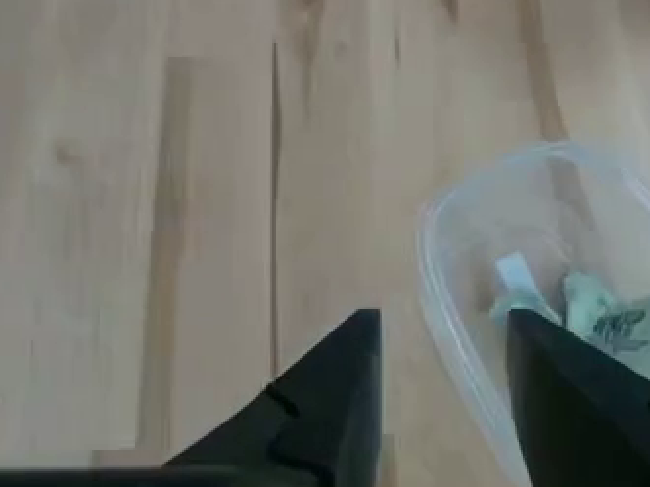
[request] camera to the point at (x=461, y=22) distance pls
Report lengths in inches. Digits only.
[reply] 12
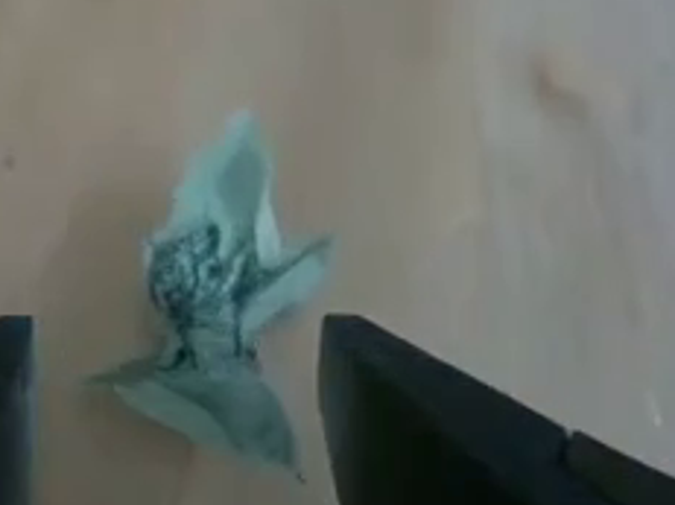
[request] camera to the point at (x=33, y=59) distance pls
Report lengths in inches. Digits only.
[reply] 5
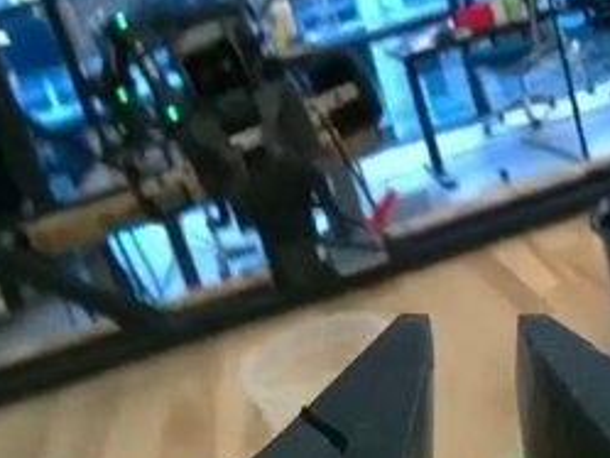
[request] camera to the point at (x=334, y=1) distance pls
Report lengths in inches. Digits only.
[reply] 167
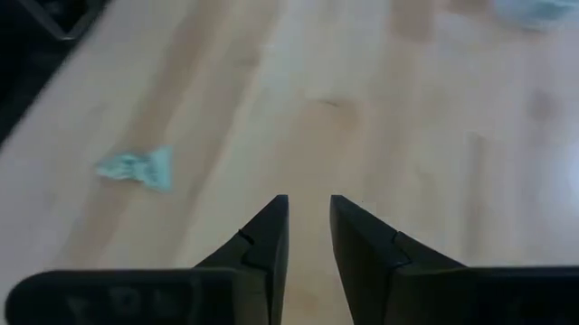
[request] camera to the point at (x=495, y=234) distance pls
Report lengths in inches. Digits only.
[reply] 8
